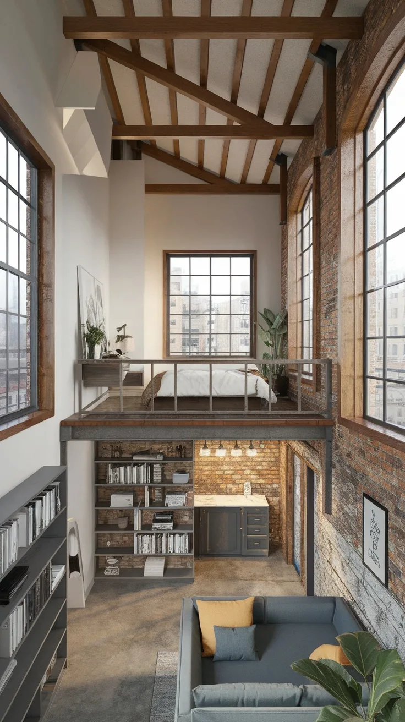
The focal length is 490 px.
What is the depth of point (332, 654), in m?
3.807
